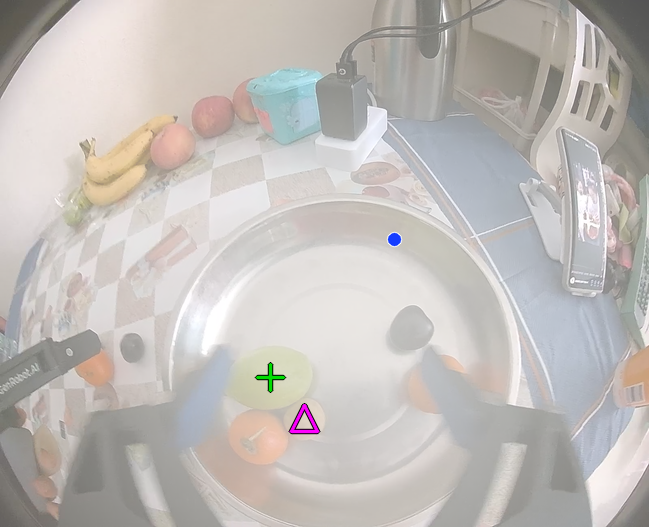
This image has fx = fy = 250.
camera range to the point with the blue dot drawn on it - 7.2 inches
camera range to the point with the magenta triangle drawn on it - 4.9 inches
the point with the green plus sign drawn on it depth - 5.0 inches
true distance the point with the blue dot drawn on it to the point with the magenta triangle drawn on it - 5.5 inches
